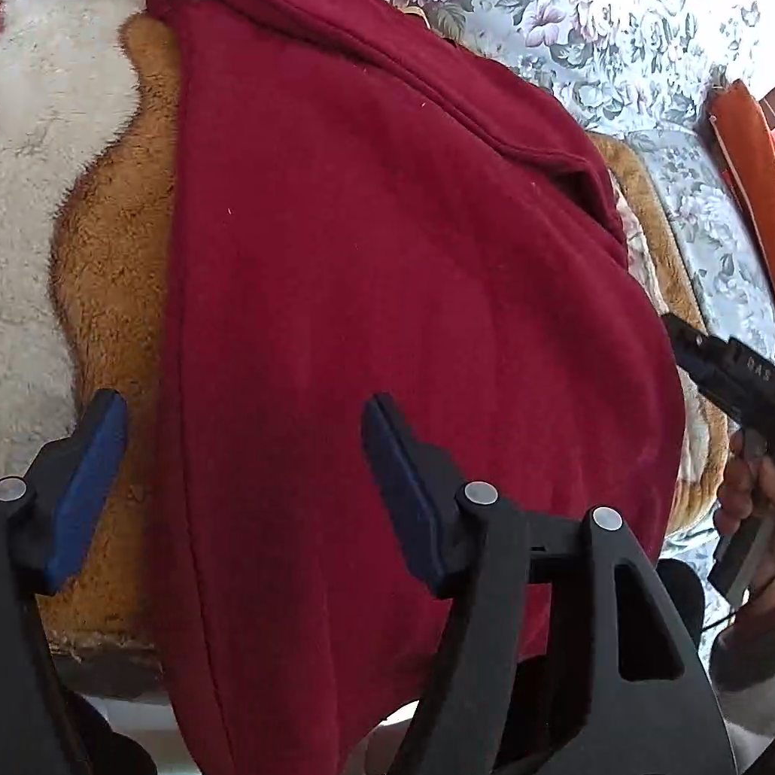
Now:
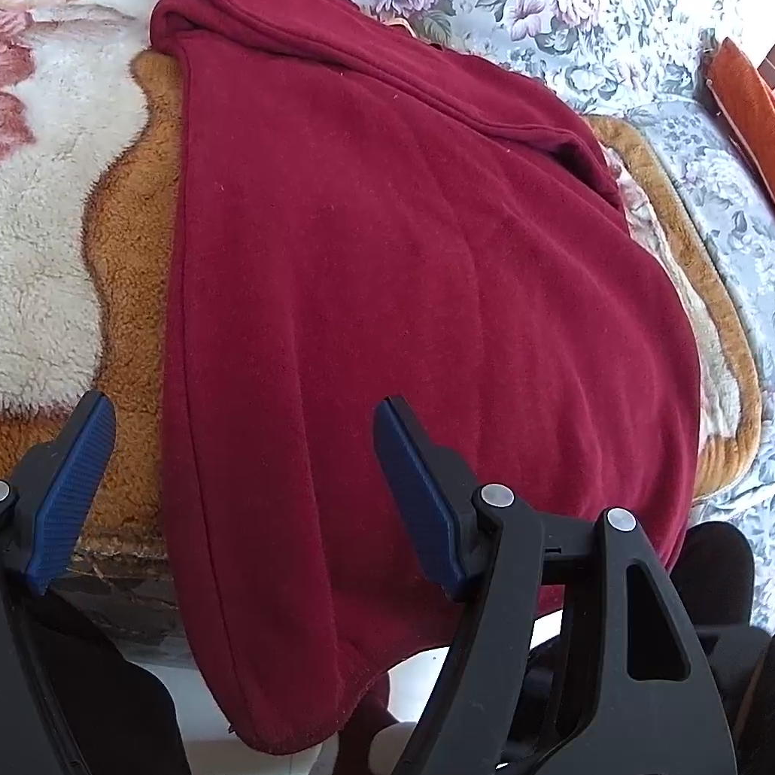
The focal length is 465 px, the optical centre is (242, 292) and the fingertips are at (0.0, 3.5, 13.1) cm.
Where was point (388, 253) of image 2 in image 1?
[398, 287]
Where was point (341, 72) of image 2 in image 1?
[357, 64]
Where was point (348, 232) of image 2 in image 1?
[359, 264]
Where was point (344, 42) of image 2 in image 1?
[365, 31]
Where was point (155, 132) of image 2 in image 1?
[146, 124]
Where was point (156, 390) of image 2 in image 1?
[141, 474]
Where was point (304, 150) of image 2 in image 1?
[317, 160]
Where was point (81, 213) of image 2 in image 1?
[50, 233]
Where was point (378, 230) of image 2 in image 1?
[388, 256]
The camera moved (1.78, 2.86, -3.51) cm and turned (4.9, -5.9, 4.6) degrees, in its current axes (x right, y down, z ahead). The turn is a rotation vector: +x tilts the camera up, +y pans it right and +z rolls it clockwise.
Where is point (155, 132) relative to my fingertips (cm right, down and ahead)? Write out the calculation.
In image 1: (146, 124)
Lens distortion: small
Corrected for the turn = (146, 124) rotated by (-4.9, 5.9, -4.6) degrees = (186, 176)
Shift in y = 176 - 132 = 44 px
Pixels from centre = 176 - 292 = -116 px
Depth = (focal length * move down - pixels from centre * move ahead) / shift = (465 * 2.86 - (-116) * (-3.51)) / 44 = (1329.9 - 407.16) / 44 = 922.74 / 44 = 21.0 cm
Right of the camera: about -4.2 cm
Down from the camera: about -7.6 cm
From the fingertips = (right, down, depth) - fingertips = (-4.2, -7.6, 21.0) - (0.0, 3.5, 13.1) = (-4.2, -11.1, 7.9) cm
If I closed now, would that point be between the fingertips? no
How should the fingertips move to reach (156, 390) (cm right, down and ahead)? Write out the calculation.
In image 1: (141, 474)
Lens distortion: small
Corrected for the turn = (141, 474) rotated by (-4.9, 5.9, -4.6) degrees = (204, 524)
Shift in y = 524 - 390 = 134 px
Pixels from centre = 524 - 292 = 232 px
Depth = (focal length * move down - pixels from centre * move ahead) / shift = (465 * 2.86 - 232 * (-3.51)) / 134 = (1329.9 - (-814.32)) / 134 = 2144.22 / 134 = 16.0 cm
Right of the camera = (x - centre x) * depth / focal length = (156 - 242) * 16.0 / 465 = -3.0 cm
Down from the camera = (y - centre y) * depth / focal length = (390 - 292) * 16.0 / 465 = 3.4 cm
From the fingertips = (right, down, depth) - fingertips = (-3.0, 3.4, 16.0) - (0.0, 3.5, 13.1) = (-3.0, -0.1, 2.9) cm
If I closed now, would that point be between the fingertips? no
